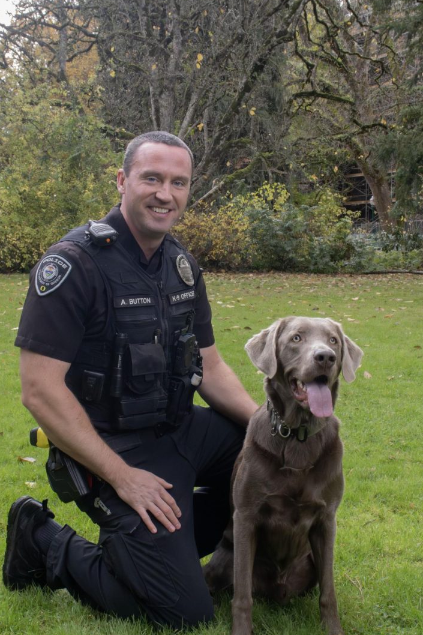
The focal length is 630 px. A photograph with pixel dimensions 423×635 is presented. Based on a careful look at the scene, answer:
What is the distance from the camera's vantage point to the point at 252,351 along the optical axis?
9.44ft

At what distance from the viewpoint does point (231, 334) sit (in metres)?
8.91

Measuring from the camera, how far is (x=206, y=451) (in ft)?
10.6

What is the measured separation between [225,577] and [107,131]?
54.3ft

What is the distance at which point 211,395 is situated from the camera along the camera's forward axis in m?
3.49

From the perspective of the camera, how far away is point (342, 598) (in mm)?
2960

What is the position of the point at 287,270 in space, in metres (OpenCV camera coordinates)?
(2.16, -1.32, 17.85)

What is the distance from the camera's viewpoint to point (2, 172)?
16.1 meters

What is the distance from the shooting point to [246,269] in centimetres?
1795

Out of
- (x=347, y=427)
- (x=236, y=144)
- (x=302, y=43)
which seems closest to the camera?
(x=347, y=427)

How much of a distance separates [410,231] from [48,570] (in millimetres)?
21506

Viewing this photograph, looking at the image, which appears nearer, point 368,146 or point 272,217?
point 272,217

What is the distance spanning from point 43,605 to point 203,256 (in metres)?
15.2

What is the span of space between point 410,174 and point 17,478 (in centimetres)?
1447

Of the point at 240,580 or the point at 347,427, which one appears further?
the point at 347,427

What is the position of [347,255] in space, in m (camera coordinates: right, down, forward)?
(3.96, -1.80, 18.44)

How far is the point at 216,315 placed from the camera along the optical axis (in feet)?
34.2

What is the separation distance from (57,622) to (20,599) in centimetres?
26

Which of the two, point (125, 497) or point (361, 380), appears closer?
point (125, 497)

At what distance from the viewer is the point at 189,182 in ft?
11.2

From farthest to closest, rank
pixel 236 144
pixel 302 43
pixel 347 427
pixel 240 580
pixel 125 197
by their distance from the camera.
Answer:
pixel 302 43
pixel 236 144
pixel 347 427
pixel 125 197
pixel 240 580

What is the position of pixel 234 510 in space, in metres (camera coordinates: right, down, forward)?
(0.10, 0.88, 2.83)

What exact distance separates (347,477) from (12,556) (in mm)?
2380
